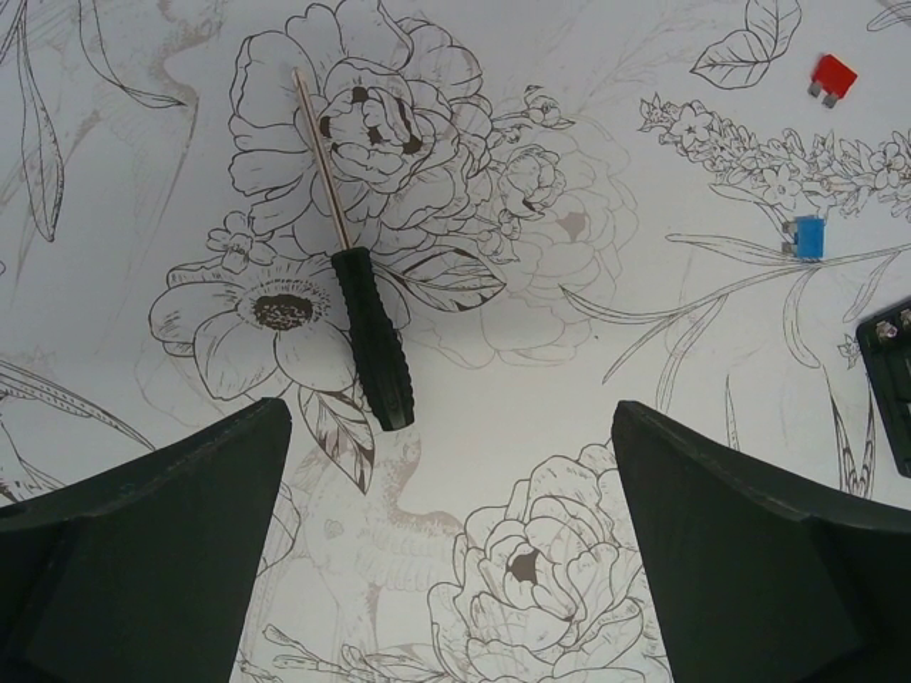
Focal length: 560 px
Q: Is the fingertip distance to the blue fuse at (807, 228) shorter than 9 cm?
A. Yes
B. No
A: B
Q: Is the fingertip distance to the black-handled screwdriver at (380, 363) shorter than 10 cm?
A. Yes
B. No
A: A
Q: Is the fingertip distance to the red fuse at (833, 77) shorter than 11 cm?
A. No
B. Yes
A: A
